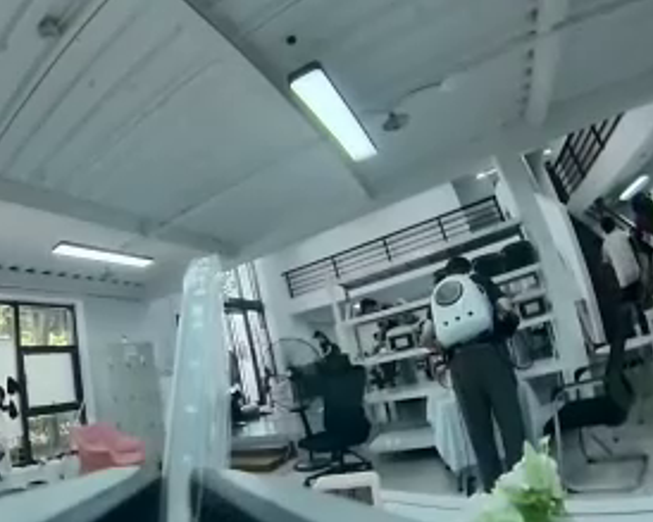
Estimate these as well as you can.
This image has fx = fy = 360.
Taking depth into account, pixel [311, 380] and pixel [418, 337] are 3.6 feet apart.
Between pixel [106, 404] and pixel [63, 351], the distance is 3.0 feet.
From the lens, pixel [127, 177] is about 8.7 feet away.
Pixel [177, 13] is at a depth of 4.7 feet.
